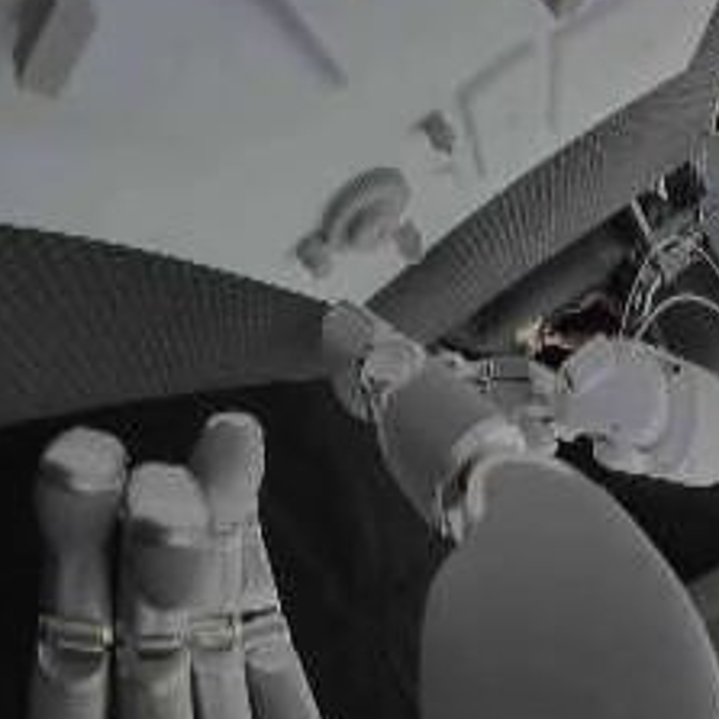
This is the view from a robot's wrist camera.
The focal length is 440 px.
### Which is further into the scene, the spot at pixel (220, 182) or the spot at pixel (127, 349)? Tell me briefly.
The spot at pixel (127, 349).

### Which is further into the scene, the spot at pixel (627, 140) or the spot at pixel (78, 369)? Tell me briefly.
The spot at pixel (627, 140).

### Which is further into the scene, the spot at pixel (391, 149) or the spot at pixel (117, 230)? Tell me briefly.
The spot at pixel (391, 149).

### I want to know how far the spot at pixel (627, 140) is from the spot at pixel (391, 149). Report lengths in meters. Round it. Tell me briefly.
Around 0.34 metres, point to point.

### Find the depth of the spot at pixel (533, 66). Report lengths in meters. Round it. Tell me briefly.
Around 0.24 metres.

